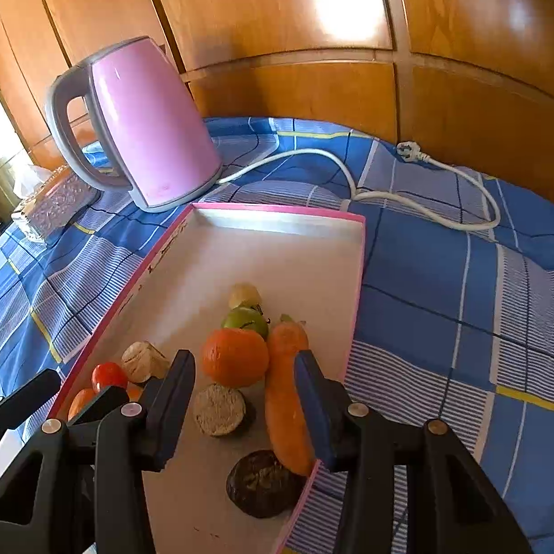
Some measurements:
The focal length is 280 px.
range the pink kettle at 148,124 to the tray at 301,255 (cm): 23.7
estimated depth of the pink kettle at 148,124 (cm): 28.2
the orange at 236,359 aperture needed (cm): 3.8
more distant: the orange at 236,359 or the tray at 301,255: tray
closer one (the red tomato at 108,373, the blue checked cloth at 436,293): red tomato
